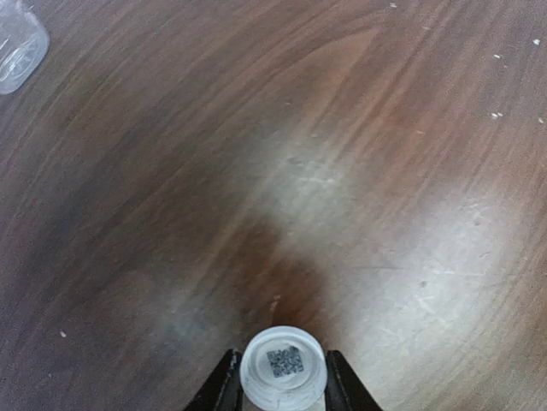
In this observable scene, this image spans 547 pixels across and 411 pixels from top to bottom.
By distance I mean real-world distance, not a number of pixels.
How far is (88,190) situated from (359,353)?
6.31 inches

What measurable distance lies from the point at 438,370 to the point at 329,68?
0.530 ft

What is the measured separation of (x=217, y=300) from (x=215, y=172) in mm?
58

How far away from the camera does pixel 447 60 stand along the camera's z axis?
13.0 cm

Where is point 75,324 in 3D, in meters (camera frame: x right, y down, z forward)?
(-0.115, 0.062, 0.125)

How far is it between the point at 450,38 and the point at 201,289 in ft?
0.648

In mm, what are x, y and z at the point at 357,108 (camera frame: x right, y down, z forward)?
(37, -51, 129)

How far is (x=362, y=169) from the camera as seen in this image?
0.414ft

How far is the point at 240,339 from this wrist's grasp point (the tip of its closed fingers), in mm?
34

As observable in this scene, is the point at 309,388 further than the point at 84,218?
No

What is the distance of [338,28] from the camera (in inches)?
5.31

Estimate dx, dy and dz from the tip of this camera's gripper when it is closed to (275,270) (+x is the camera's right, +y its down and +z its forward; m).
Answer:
(-0.004, -0.029, 0.030)

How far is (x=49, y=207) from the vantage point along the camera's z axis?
13.3 centimetres

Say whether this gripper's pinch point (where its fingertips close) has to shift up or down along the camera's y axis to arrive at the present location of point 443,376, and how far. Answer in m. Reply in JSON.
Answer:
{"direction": "down", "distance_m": 0.029}

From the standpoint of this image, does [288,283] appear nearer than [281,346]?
No

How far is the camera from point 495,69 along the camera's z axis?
128 mm

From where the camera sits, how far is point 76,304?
0.126 meters

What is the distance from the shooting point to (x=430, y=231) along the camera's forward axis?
122 millimetres

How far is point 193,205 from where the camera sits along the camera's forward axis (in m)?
0.128

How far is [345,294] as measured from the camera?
0.121 metres

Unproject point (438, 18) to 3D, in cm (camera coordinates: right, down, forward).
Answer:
(9.9, -12.3, 13.4)

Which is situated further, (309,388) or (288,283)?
(288,283)

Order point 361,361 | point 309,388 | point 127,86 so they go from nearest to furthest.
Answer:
point 309,388, point 361,361, point 127,86

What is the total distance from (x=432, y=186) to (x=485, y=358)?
0.318ft

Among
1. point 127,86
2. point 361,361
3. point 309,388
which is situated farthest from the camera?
point 127,86

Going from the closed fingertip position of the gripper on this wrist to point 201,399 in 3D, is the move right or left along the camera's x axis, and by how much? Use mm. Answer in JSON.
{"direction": "left", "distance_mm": 22}

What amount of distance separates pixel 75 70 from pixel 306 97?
15.6 centimetres
